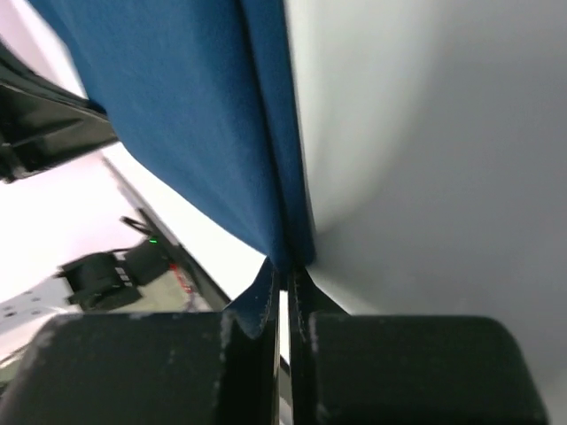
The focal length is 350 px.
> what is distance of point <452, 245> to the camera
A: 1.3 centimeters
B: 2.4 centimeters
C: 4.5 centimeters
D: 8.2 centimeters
D
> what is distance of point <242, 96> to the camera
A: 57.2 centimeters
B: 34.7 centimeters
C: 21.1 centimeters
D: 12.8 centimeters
D
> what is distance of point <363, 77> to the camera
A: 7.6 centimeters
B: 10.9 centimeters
A
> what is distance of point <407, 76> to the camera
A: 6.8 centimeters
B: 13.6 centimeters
A
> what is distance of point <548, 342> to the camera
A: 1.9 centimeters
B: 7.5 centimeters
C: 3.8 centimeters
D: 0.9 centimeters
B
